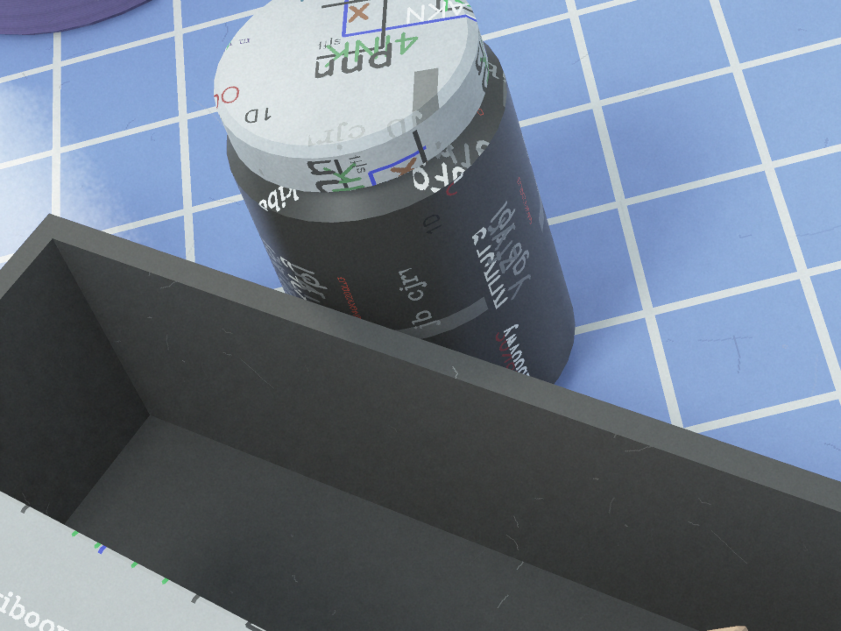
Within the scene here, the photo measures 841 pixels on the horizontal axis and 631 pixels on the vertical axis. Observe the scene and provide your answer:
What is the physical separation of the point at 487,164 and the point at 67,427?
0.455 feet

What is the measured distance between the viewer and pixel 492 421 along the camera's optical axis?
0.465m

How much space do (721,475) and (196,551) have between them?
0.164 meters

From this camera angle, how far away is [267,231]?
495 mm

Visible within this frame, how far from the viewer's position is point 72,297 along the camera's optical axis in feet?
1.745

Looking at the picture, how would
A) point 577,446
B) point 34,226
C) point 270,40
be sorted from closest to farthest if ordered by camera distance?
point 577,446
point 270,40
point 34,226

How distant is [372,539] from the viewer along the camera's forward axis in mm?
527

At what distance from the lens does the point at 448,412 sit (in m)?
0.473

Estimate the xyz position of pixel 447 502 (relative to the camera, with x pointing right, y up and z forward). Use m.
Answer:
(0.006, -0.045, 0.510)

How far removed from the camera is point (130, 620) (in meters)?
0.416

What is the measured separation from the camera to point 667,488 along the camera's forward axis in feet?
1.455

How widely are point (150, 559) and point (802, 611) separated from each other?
17.5 centimetres

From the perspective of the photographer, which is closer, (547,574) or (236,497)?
(547,574)

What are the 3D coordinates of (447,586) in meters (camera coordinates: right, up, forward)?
(0.006, -0.066, 0.512)

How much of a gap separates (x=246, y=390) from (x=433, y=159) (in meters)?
0.087

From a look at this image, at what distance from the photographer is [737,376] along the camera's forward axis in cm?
53.6

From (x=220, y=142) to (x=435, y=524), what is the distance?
171mm

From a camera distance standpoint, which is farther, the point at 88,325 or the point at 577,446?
the point at 88,325

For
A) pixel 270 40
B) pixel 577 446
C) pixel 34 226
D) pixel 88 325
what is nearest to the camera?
pixel 577 446

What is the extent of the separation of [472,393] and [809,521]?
80 millimetres

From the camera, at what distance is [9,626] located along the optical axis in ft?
1.375

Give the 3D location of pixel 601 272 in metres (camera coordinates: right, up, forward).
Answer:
(0.049, 0.011, 0.570)
